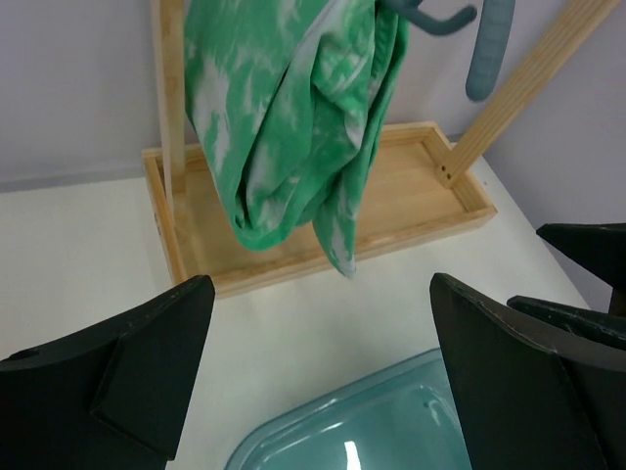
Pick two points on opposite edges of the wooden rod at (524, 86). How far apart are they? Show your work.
Real size ≈ 4.8 cm
Edge pixels: (511, 75), (535, 95)
Size in pixels = √((535 − 511)² + (95 − 75)²) = 31 px
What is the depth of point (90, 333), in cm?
8.9
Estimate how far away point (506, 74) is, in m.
0.781
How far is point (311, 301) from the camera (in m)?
0.561
